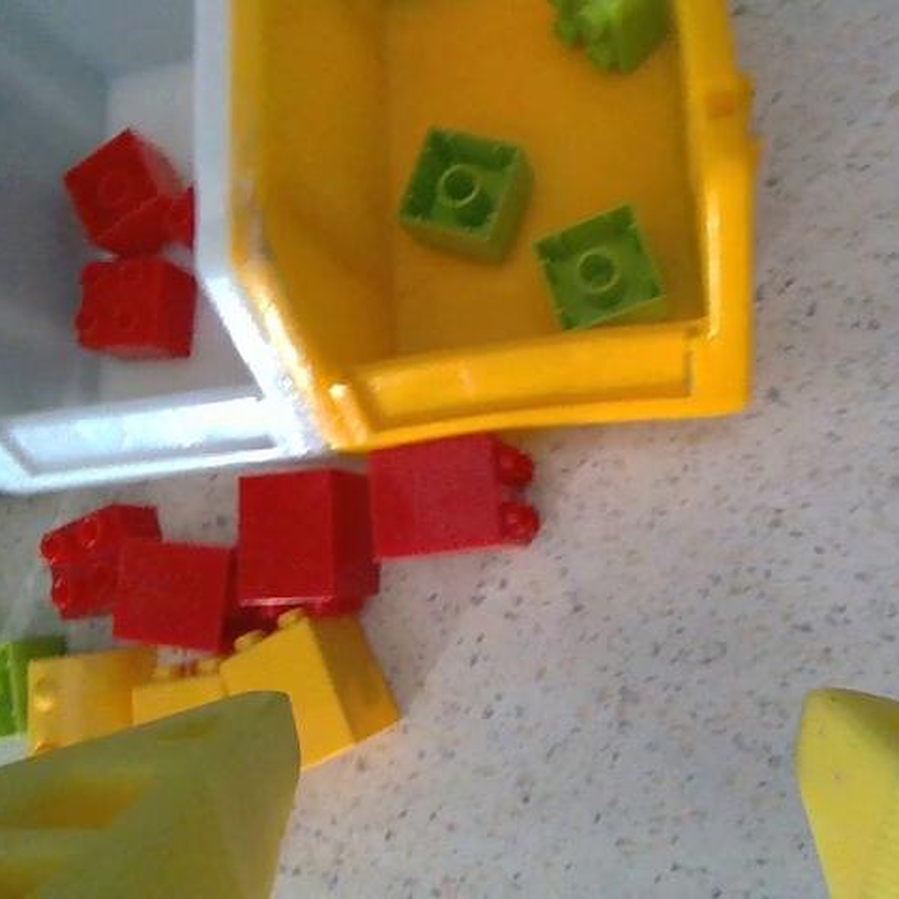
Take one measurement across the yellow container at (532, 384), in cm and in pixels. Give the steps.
Actual size ≈ 13.2 cm
Edge pixels: (199, 226), (751, 226)
Apparent size = 751 - 199 = 552 px
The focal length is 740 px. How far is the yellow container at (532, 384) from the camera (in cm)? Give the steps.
Depth = focal length × actual size / apparent size = 740 × 13.2 / 552 = 17.7 cm
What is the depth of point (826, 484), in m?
0.212
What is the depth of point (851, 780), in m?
0.078
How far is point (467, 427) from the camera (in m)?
0.205
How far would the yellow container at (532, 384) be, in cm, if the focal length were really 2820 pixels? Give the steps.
Depth = focal length × actual size / apparent size = 2820 × 13.2 / 552 = 67.4 cm
